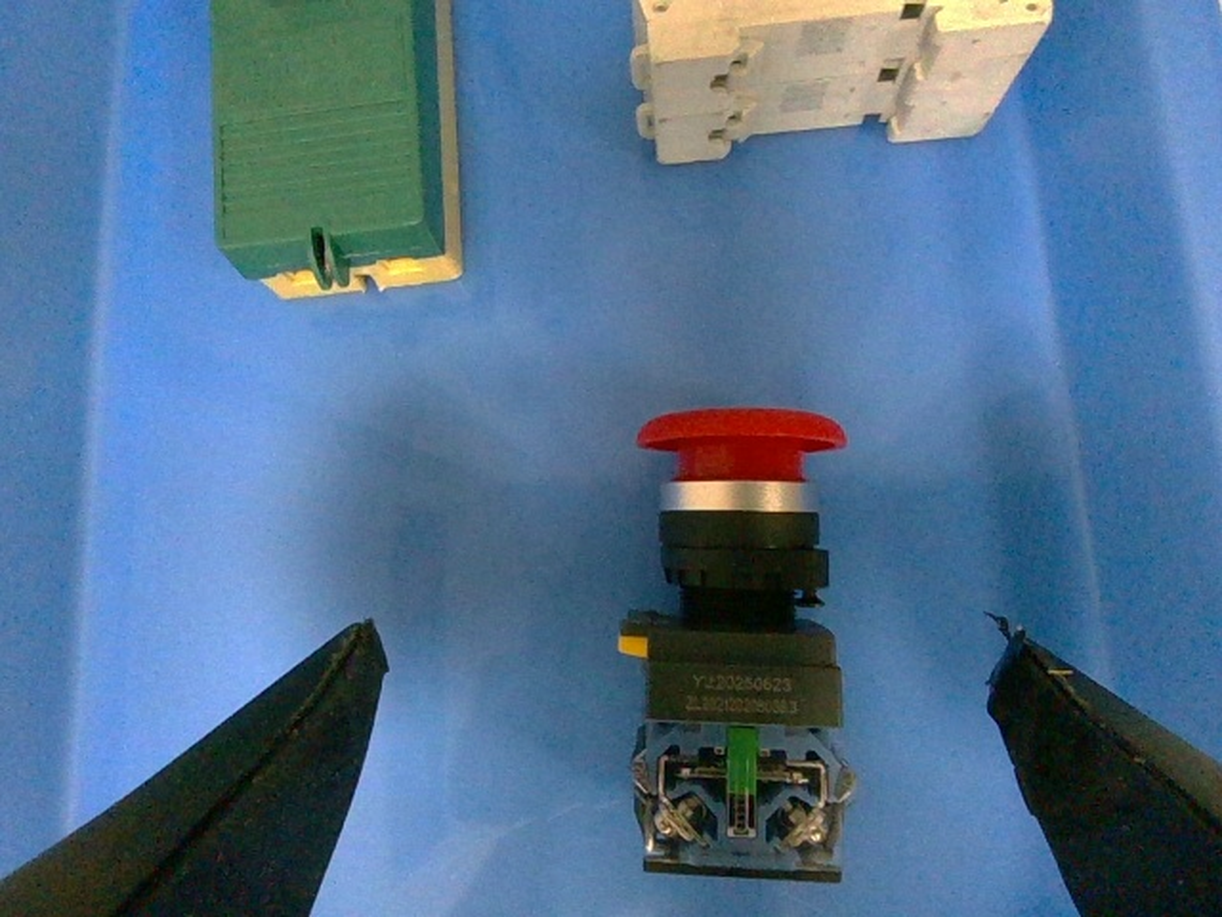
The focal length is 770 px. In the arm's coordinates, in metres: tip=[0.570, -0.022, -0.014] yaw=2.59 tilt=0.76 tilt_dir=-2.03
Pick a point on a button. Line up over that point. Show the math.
Button: pixel (734, 667)
Where the gripper would land: (674, 634)
Error right in the image ≈ 0.009 m
Error up in the image ≈ -0.005 m
Image right, in the arm's axes = (cos(yaw), sin(yaw)) = (cos(2.59), sin(2.59)) = (-0.852, 0.524)
Image up, in the arm's axes = (-sin(yaw), cos(yaw)) = (-0.524, -0.852)
Move = error right · image right + error up · image up = 0.009 · (-0.852, 0.524) + (-0.005) · (-0.524, -0.852) = (-0.005, 0.009) m
Target = tip + move = (0.570, -0.022) + (-0.005, 0.009) = (0.565, -0.013) m
Distance to move = √((-0.005)² + 0.009²) = 0.010 m
Lined up to begin with (within 0.02 m)? 0.010 < 0.02, so yes
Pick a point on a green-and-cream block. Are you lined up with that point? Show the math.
Green-and-cream block: pixel (335, 142)
Where the gripper would land: (674, 634)
Error right in the image ≈ -0.068 m
Error up in the image ≈ 0.095 m
Image right, in the arm's axes = (cos(yaw), sin(yaw)) = (cos(2.59), sin(2.59)) = (-0.852, 0.524)
Image up, in the arm's axes = (-sin(yaw), cos(yaw)) = (-0.524, -0.852)
Move = error right · image right + error up · image up = -0.068 · (-0.852, 0.524) + 0.095 · (-0.524, -0.852) = (0.008, -0.117) m
Target = tip + move = (0.570, -0.022) + (0.008, -0.117) = (0.578, -0.139) m
Distance to move = √(0.008² + (-0.117)²) = 0.117 m
Lined up (within 0.02 m)? 0.117 ≥ 0.02, so no
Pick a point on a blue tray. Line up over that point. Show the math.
Blue tray: pixel (155, 480)
Where the gripper would land: (674, 634)
Error right in the image ≈ -0.119 m
Error up in the image ≈ 0.033 m
Image right, in the arm's axes = (cos(yaw), sin(yaw)) = (cos(2.59), sin(2.59)) = (-0.852, 0.524)
Image up, in the arm's axes = (-sin(yaw), cos(yaw)) = (-0.524, -0.852)
Move = error right · image right + error up · image up = -0.119 · (-0.852, 0.524) + 0.033 · (-0.524, -0.852) = (0.084, -0.090) m
Target = tip + move = (0.570, -0.022) + (0.084, -0.090) = (0.654, -0.112) m
Distance to move = √(0.084² + (-0.090)²) = 0.123 m
Lined up to begin with (within 0.02 m)? 0.123 ≥ 0.02, so no
